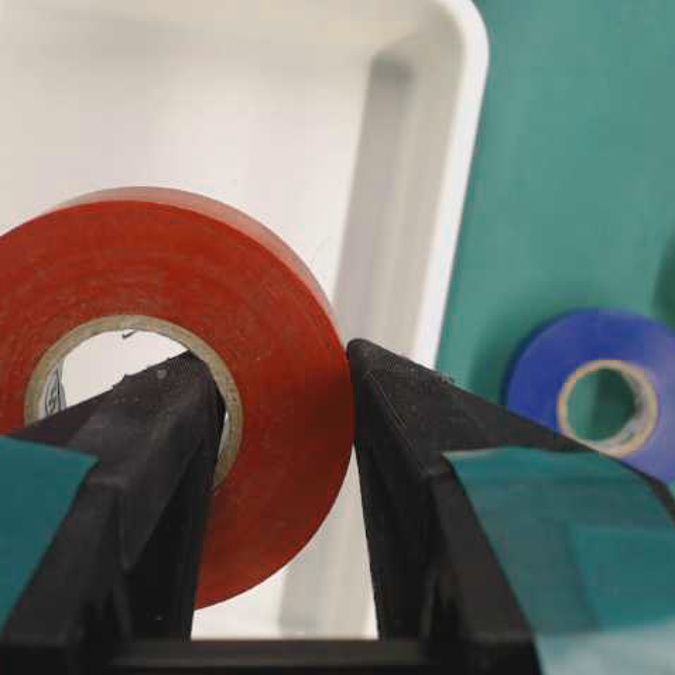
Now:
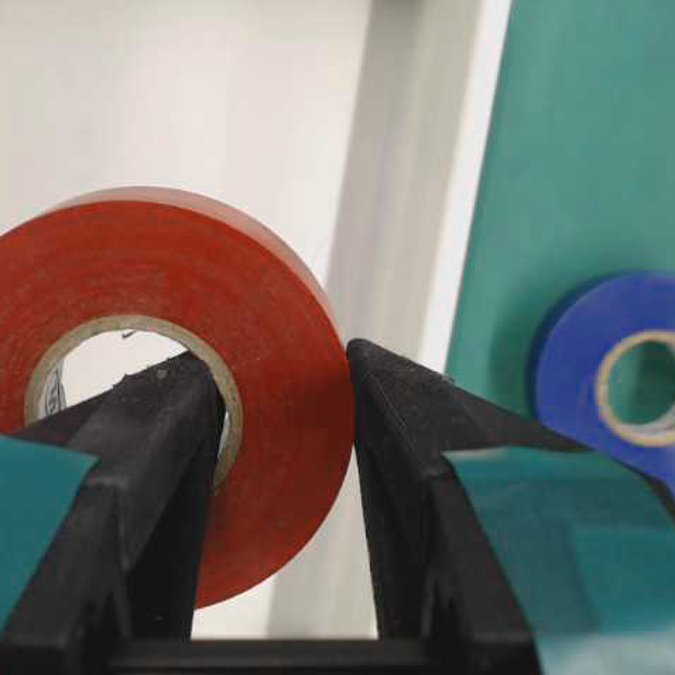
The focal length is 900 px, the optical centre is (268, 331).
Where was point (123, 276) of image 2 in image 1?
moved
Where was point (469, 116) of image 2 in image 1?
[450, 179]
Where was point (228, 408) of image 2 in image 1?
moved
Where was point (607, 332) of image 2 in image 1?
[567, 361]
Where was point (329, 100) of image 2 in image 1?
[332, 162]
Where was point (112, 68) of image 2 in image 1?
[147, 133]
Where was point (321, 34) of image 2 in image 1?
[325, 107]
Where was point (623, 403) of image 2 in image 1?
[581, 422]
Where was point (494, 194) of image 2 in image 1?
[472, 243]
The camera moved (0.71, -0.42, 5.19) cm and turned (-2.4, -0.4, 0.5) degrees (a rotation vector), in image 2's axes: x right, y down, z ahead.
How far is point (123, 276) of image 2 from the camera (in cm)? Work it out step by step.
Match in image 1: it moved, so can't triangulate
Depth ≈ 13.9 cm
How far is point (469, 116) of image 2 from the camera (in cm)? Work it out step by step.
Match in image 1: (450, 179)
Lens distortion: small
With the camera's turn undone = (450, 179) rotated by (2.4, 0.4, -0.5) degrees = (457, 138)
Disparity in y = 138 - 116 = 22 px
Pixels from centre = 138 - 331 = -193 px
Depth = (focal length × move down - pixels from centre × move ahead) / disparity = (900 × (-0.42) - (-193) × 5.19) / 22 = (-378 - (-1001.67)) / 22 = 623.67 / 22 = 28.3 cm
